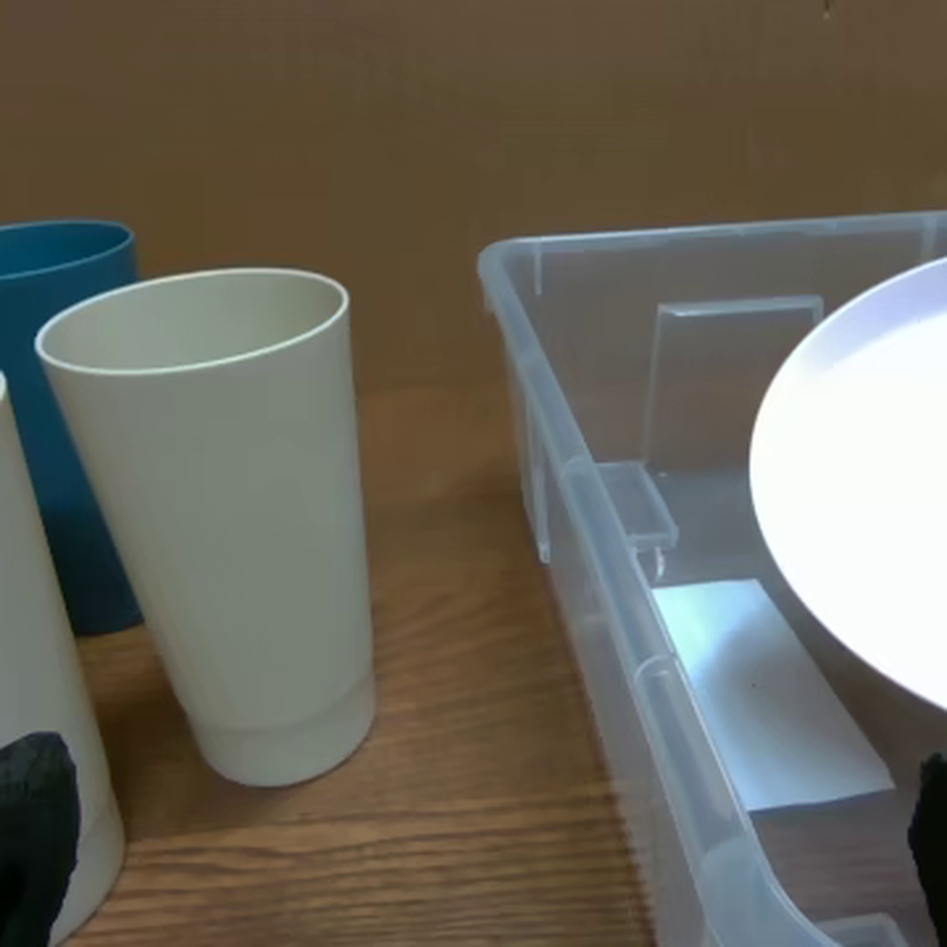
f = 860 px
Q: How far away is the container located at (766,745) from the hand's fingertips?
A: About 228 mm.
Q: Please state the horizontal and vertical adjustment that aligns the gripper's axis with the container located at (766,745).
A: 92 mm to the right / 142 mm down.
